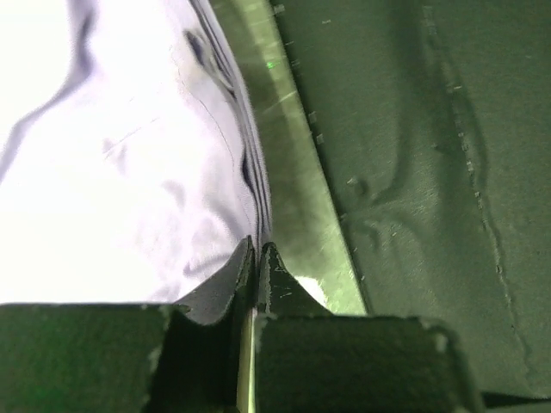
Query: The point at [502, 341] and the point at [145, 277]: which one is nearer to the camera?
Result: the point at [502, 341]
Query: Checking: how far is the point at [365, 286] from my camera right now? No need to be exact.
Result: roughly 173 mm
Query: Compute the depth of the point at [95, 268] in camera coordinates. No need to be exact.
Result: roughly 199 mm
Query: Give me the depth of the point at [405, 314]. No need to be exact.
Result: roughly 170 mm
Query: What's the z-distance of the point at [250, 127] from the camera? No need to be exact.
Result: roughly 166 mm
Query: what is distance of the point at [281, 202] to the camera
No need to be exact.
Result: roughly 175 mm
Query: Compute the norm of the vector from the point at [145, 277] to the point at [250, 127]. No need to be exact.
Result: roughly 105 mm
